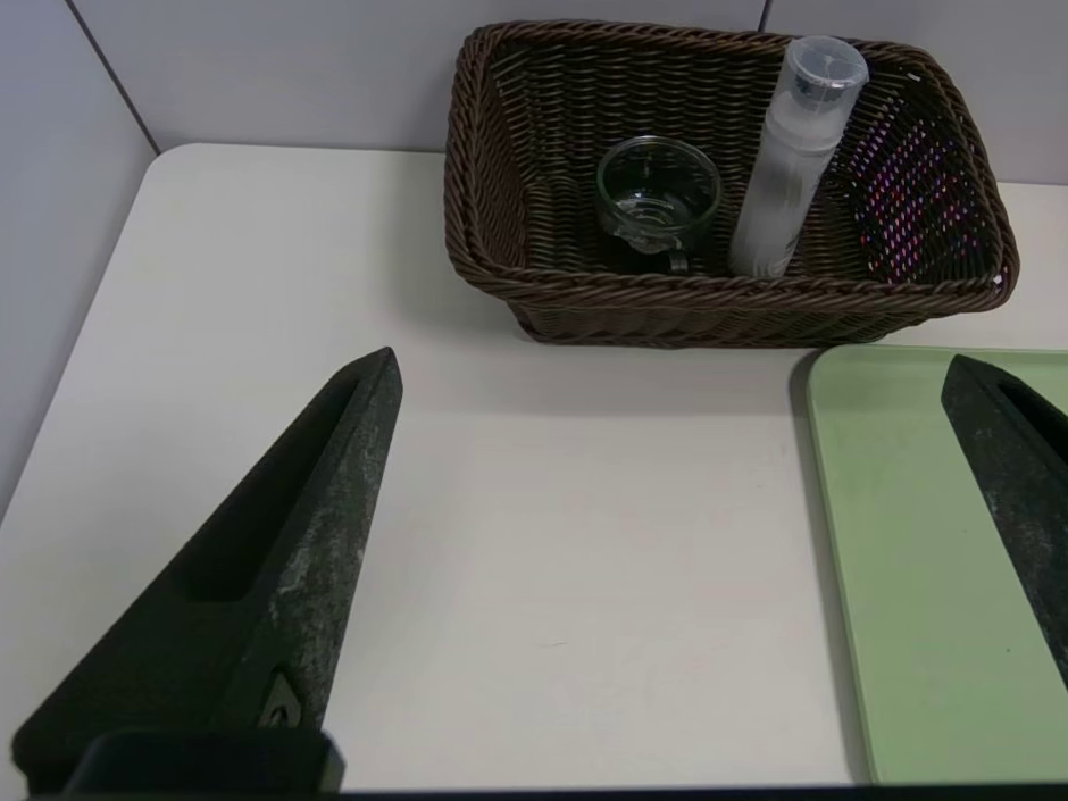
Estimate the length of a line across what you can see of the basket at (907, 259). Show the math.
Real size ≈ 29.9 cm
Edge pixels: (444, 177), (999, 199)
Size in pixels = sqrt((999 - 444)^2 + (199 - 177)^2) = 555 px
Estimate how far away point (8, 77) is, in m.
0.365
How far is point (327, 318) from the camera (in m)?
0.444
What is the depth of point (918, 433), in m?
0.437
